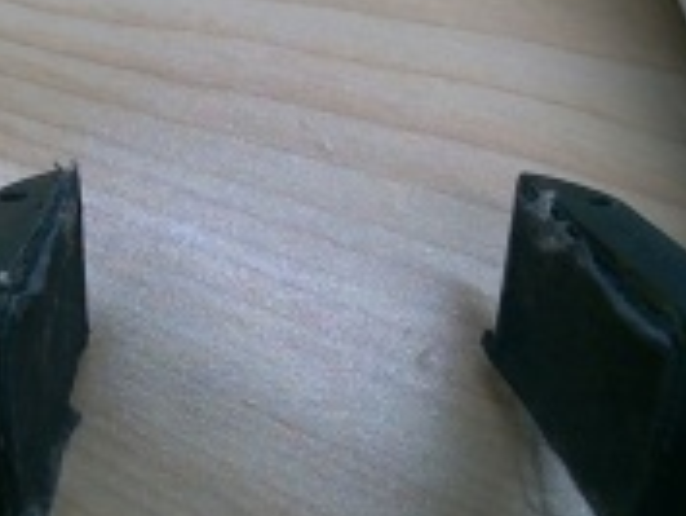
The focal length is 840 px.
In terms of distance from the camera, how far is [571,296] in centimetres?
8.5

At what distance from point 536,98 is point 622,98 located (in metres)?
0.013

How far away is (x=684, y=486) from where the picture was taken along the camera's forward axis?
76 mm

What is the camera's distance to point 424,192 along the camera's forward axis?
121mm

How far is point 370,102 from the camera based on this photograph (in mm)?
127

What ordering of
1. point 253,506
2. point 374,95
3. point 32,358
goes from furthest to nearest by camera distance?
point 374,95
point 253,506
point 32,358

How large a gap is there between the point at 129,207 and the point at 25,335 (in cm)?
4.6

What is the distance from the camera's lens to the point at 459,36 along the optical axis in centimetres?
13.5

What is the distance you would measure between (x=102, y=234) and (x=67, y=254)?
0.99 inches

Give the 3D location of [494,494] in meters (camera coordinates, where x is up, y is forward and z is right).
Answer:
(-0.028, 0.104, 0.017)

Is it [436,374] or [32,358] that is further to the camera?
[436,374]

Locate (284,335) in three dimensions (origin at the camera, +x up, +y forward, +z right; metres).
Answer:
(-0.010, 0.109, -0.008)

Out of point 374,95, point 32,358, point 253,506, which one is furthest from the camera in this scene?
point 374,95

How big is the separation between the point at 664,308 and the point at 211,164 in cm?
6.6

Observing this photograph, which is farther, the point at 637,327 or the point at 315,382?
the point at 315,382

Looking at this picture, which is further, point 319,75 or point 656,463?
point 319,75

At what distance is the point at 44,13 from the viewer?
0.417ft

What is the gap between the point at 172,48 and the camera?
0.127 meters

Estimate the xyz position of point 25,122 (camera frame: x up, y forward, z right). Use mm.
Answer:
(20, 118, -47)

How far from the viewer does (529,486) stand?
0.344ft

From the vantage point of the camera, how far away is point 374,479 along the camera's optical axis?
10.3cm

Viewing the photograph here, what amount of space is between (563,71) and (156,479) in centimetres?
8.6
